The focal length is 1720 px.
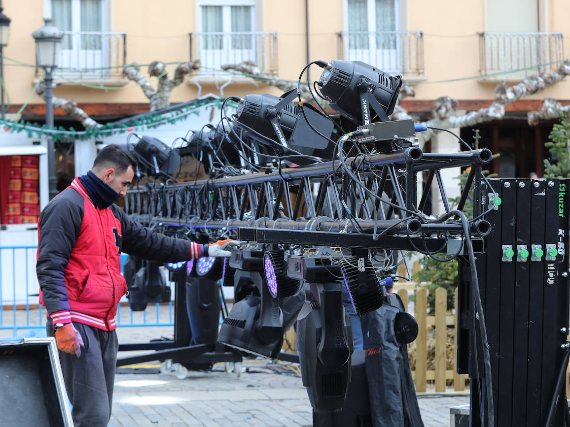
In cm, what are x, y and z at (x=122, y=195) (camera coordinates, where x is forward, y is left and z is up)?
(1098, 104, 12)

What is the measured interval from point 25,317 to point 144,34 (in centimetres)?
1219

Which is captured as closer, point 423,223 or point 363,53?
point 423,223

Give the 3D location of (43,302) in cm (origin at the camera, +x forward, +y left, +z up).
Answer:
(966, 136, -50)

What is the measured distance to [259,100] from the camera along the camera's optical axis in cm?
1009

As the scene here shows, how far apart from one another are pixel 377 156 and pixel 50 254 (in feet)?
8.49

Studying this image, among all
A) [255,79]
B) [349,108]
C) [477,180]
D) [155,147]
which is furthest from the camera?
[255,79]

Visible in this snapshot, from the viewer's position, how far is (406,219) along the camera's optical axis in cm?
733

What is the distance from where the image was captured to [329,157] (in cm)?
995

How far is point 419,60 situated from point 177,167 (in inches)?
847

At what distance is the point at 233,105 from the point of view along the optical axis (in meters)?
28.4

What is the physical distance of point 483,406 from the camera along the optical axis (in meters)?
8.73

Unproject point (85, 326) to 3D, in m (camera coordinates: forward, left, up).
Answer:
(9.97, 1.16, -0.66)

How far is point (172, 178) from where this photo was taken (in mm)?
17298

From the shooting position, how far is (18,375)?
810 cm

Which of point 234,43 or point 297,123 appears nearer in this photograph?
point 297,123

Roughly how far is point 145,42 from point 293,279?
27.0 metres

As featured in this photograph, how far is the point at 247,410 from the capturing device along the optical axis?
49.2ft

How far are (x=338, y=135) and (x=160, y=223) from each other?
22.3ft

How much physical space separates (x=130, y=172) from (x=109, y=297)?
91 cm

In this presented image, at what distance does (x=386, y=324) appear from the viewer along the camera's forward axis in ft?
36.7

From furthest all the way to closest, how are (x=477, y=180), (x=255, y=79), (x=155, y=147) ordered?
(x=255, y=79)
(x=155, y=147)
(x=477, y=180)

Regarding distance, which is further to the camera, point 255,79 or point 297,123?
point 255,79
